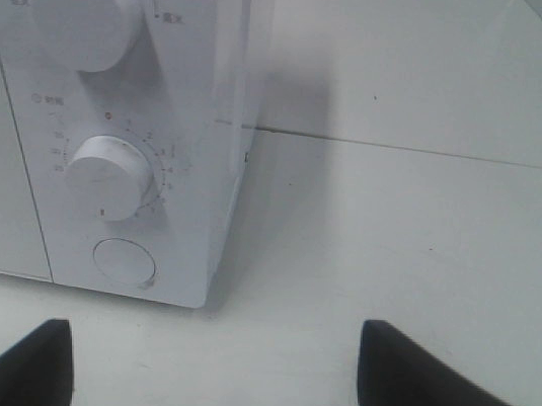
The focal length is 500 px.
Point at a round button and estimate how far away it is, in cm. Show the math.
Location: (125, 264)
Edges: (93, 250), (154, 274)
Size in pixels = √((154 − 93)² + (274 − 250)²) = 66 px
True size ≈ 3.6 cm
Distance from the camera = focal length × true size ÷ size in pixels = 500 × 3.6 ÷ 66 = 27.3 cm
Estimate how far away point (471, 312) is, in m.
0.333
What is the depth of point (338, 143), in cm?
48.4
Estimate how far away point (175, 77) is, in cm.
20.6
